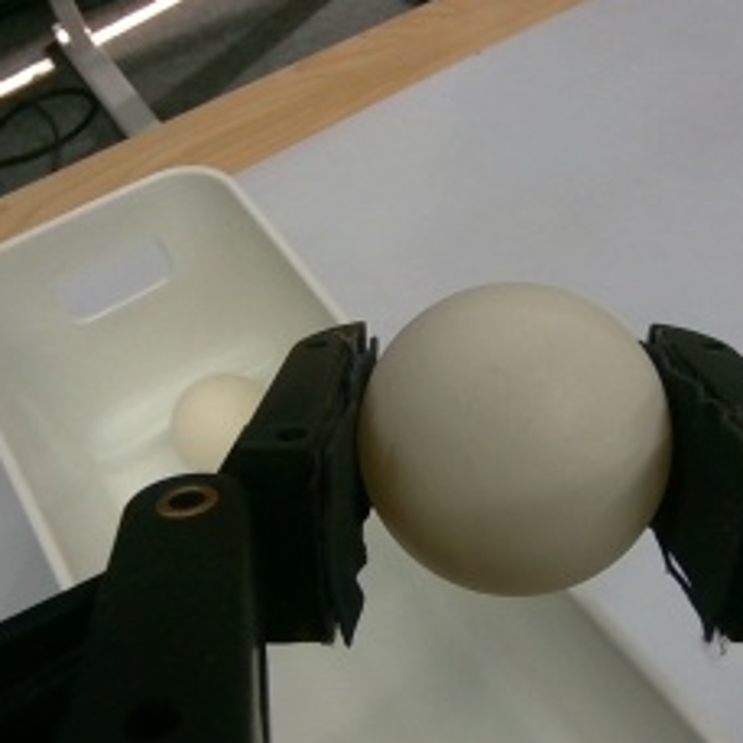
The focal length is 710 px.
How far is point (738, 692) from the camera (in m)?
0.230
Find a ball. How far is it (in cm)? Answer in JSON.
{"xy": [219, 400], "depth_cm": 25.4}
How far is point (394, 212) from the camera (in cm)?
36.2
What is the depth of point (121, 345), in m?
0.272
